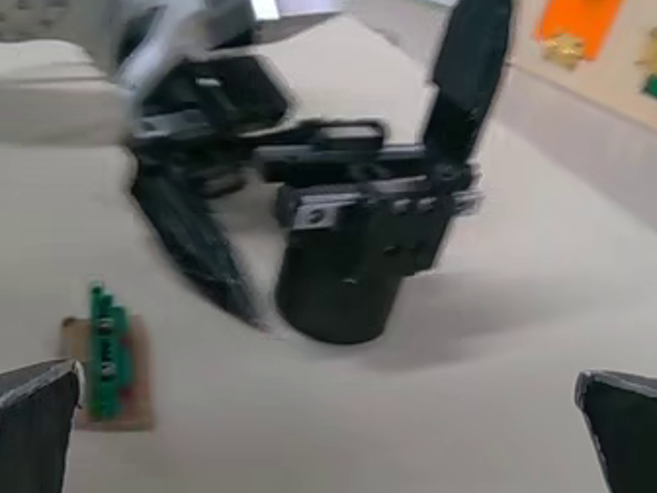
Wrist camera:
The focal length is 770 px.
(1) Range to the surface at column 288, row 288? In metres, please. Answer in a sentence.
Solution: The surface at column 288, row 288 appears at a camera distance of 0.276m.
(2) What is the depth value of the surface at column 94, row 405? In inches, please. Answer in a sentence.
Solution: The estimated depth of the surface at column 94, row 405 from the camera is 8.7in.
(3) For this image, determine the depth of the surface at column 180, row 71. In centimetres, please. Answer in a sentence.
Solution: The distance between the lens and the surface at column 180, row 71 is 31.0cm.
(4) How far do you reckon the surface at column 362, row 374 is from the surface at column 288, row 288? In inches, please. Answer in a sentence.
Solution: The 3D distance between the surface at column 362, row 374 and the surface at column 288, row 288 comes to 1.6in.
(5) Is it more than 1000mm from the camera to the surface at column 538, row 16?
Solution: No
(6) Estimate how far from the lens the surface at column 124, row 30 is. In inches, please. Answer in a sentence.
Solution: The range from the camera to the surface at column 124, row 30 is 12.7in.
